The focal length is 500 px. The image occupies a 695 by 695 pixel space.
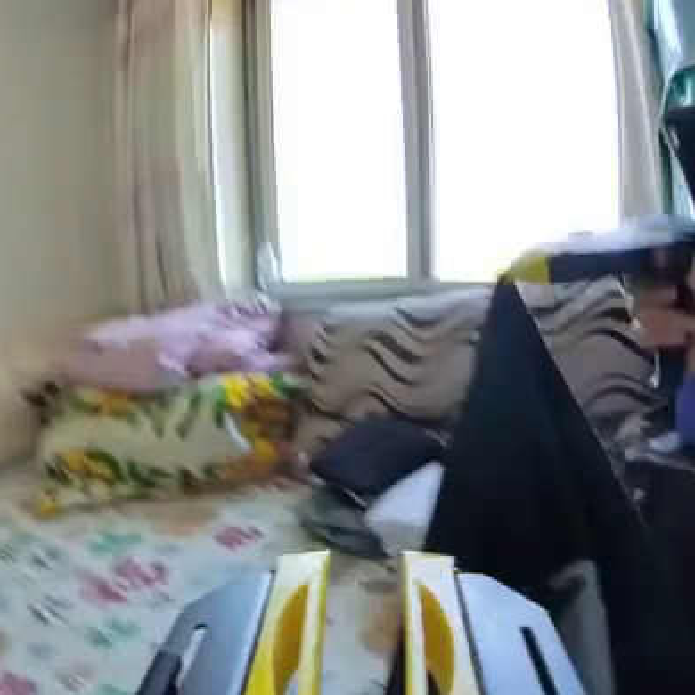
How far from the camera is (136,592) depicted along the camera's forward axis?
0.996m

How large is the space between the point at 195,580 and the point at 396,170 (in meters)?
1.650

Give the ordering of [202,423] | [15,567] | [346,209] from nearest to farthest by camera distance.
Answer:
[15,567]
[202,423]
[346,209]

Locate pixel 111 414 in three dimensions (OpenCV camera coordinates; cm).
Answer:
(-82.5, 18.7, 166.1)

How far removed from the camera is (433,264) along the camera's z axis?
6.412ft

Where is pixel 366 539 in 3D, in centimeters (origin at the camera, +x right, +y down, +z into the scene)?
(4.5, 45.3, 114.1)

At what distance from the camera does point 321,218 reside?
2228 millimetres

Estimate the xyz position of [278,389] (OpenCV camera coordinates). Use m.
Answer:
(-0.236, 0.138, 1.742)

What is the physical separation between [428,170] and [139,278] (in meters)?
1.390

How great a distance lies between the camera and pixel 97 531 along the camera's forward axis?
1.316 metres

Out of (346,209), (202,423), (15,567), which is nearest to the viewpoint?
(15,567)

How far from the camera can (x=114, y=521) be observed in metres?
1.391

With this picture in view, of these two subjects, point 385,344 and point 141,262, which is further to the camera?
point 141,262

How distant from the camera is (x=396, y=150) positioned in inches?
78.39

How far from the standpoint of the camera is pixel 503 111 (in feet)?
5.779

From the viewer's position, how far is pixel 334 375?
1632 millimetres

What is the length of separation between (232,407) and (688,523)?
126.2 cm

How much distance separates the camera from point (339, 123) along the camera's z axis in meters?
2.133

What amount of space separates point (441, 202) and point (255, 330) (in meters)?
0.836

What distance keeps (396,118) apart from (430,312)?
3.127 ft

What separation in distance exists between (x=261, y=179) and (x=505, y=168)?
42.48 inches

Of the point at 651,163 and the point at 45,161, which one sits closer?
the point at 651,163

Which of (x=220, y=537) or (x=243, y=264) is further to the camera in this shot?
(x=243, y=264)
